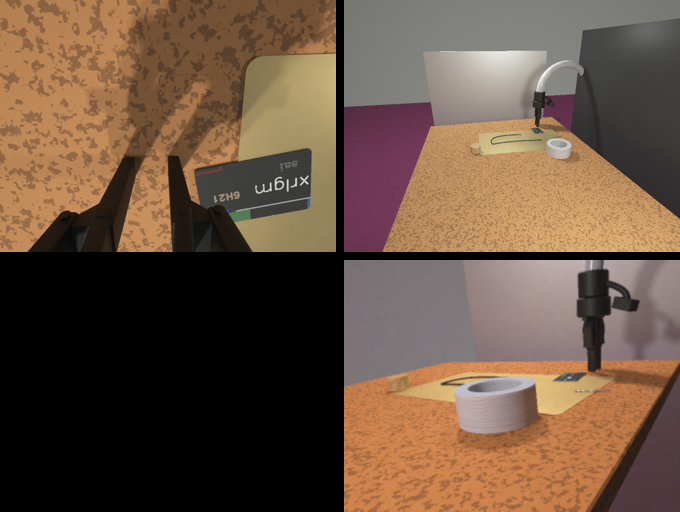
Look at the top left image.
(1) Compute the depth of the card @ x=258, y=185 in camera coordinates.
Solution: Around 15.0 centimetres
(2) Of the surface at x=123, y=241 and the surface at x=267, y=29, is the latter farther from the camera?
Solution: No
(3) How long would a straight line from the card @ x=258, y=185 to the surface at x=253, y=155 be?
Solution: Around 2.6 centimetres
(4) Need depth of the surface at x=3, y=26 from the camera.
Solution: Around 11.4 centimetres
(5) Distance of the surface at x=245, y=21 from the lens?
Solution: Around 11.6 centimetres
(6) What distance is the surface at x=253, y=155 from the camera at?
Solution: Around 14.2 centimetres
